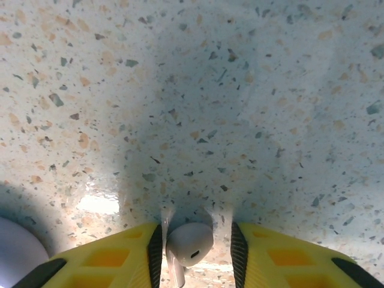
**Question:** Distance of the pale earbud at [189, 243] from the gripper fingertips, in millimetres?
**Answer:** 9 mm

